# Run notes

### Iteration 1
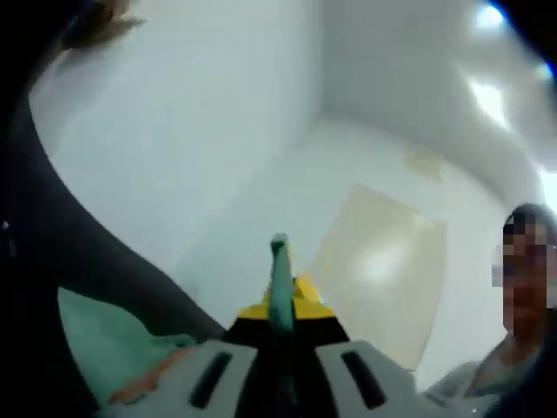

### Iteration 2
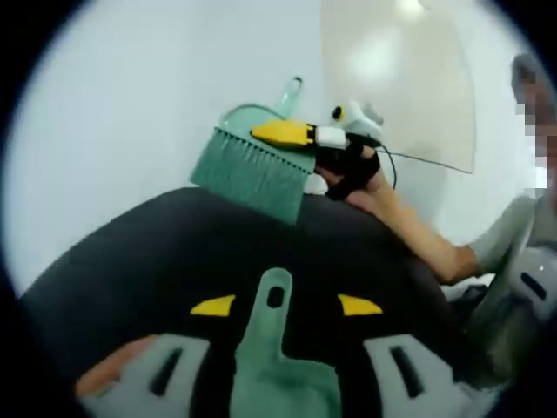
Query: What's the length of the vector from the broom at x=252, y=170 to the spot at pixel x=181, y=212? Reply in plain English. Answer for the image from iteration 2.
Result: That's roughly 298 mm.
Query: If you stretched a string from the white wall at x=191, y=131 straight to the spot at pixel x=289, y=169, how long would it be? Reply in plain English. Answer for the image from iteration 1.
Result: Looks like 594 mm.

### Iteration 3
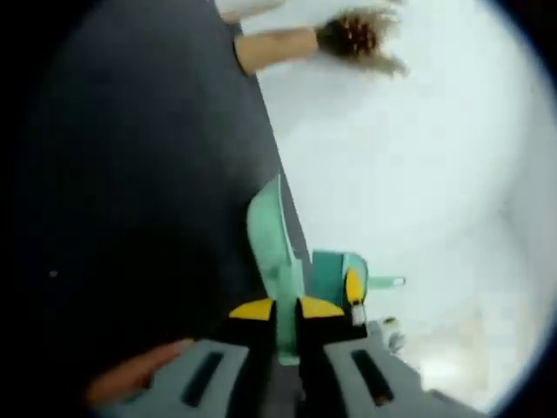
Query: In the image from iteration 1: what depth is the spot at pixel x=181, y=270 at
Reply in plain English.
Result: The spot at pixel x=181, y=270 sits about 697 mm away.
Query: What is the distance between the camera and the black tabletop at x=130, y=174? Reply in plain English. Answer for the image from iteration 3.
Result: Estimated at 62 mm.

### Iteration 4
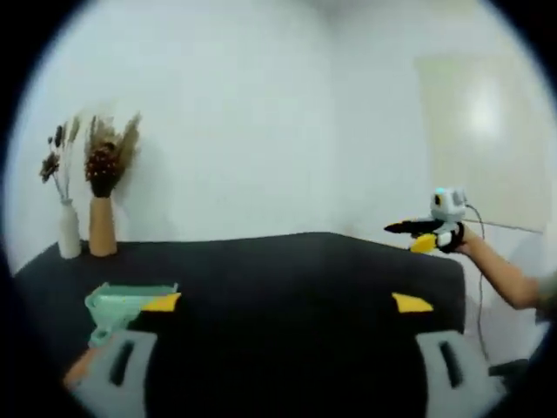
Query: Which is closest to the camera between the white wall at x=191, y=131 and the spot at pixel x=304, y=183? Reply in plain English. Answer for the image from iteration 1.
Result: The white wall at x=191, y=131 is closer.
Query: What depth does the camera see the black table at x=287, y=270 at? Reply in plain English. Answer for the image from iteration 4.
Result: Looks like 406 mm.
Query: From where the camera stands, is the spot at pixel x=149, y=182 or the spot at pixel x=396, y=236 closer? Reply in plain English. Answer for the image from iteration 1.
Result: The spot at pixel x=149, y=182, by the look of it.
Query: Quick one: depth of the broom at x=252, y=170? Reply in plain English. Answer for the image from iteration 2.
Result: It's roughly 176 mm from the lens.
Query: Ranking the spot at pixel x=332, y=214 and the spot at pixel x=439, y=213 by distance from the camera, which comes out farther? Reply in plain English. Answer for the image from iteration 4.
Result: The spot at pixel x=332, y=214 is farther.
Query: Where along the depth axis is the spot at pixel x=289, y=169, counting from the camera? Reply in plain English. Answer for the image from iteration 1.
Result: That's 1021 mm.
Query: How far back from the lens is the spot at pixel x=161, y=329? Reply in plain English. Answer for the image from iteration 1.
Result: Roughly 222 mm.
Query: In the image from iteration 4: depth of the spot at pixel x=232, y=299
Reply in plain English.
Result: That's 257 mm.
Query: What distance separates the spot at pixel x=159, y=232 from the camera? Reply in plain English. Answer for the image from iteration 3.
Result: Around 79 mm.
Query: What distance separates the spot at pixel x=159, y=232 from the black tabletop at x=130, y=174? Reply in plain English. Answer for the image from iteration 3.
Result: Around 34 mm, point to point.
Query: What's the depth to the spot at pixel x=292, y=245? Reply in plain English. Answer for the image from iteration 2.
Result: Somewhere near 279 mm.
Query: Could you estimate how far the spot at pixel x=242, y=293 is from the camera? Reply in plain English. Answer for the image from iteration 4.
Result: About 278 mm from the camera.
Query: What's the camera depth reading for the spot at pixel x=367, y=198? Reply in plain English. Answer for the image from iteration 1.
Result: It's 883 mm away.
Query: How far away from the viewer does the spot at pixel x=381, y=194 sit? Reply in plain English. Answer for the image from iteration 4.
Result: Somewhere near 734 mm.
